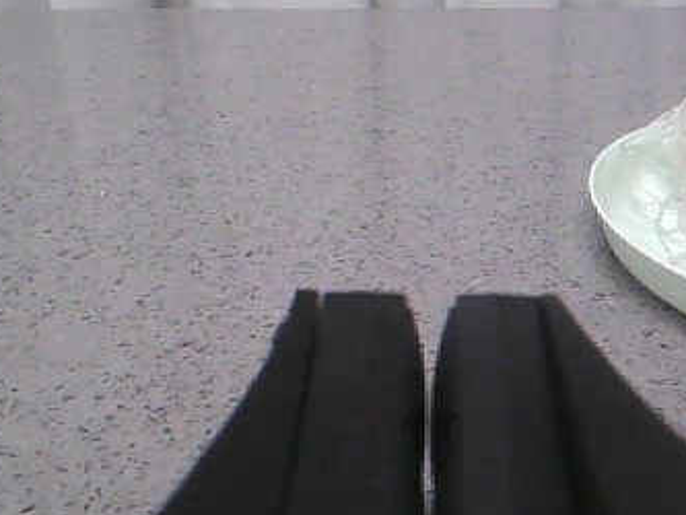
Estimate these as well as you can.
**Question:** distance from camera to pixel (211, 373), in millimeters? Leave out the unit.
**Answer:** 296

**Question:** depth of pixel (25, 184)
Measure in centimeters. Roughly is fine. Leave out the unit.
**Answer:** 43

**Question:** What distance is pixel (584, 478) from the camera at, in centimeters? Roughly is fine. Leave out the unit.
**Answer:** 8

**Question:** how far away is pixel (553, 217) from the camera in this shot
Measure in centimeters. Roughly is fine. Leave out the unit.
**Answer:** 38

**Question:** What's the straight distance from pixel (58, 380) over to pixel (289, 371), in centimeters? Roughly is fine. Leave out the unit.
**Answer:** 21

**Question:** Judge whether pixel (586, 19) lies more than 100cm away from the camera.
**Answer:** Nope

